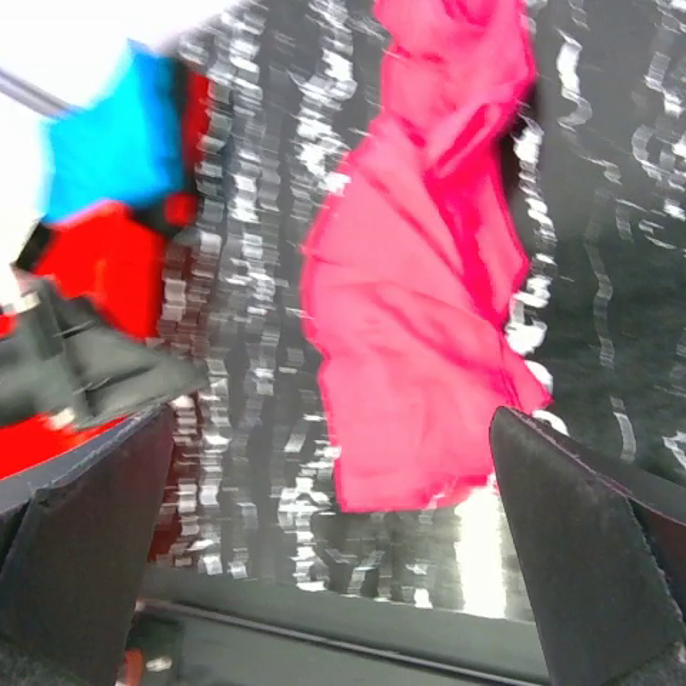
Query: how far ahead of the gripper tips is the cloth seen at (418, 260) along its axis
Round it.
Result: 10 in
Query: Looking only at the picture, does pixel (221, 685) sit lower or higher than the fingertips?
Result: lower
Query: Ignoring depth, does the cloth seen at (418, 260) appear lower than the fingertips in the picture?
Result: no
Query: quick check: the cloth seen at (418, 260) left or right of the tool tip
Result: right
